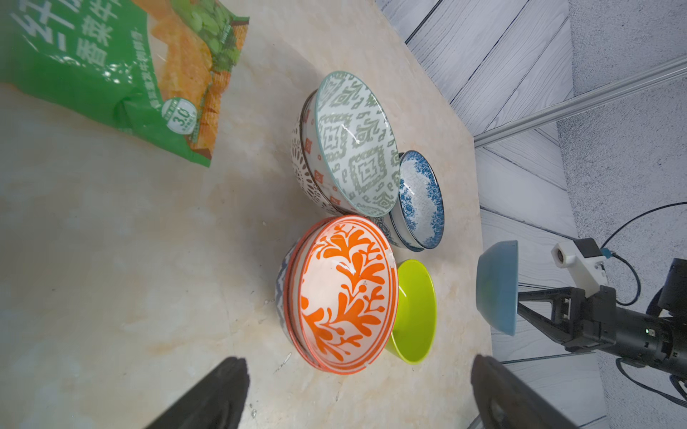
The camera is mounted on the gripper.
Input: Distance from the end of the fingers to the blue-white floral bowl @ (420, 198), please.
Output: 11 inches away.
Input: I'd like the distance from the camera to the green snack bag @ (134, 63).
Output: Close to 5 inches.
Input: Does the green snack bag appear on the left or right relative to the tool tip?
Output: The green snack bag? left.
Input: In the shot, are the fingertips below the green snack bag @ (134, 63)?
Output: Yes.
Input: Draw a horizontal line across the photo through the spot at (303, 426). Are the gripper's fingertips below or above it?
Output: The gripper's fingertips appear above the spot at (303, 426) in the photo.
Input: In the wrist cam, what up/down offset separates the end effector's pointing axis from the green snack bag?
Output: 4 inches up in the tool frame.
